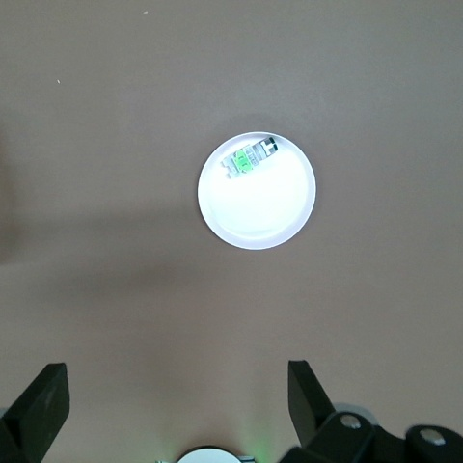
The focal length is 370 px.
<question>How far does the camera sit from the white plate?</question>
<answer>60.4 centimetres</answer>
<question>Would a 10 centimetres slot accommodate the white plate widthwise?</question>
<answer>nope</answer>
